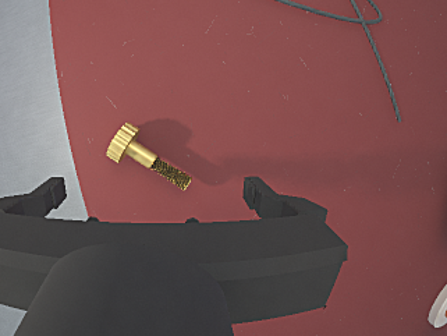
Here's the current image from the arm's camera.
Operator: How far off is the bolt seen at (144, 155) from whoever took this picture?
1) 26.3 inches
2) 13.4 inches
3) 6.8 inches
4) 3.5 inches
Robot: 3
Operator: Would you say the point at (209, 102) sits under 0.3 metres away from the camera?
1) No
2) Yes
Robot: 2
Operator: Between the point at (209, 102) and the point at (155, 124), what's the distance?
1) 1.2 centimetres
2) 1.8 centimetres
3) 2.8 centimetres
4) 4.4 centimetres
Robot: 4
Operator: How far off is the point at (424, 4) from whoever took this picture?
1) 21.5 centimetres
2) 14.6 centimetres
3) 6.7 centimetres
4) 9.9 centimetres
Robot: 1
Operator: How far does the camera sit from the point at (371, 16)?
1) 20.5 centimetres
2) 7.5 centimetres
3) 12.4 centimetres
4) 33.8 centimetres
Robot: 1
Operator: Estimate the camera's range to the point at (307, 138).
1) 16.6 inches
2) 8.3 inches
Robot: 2
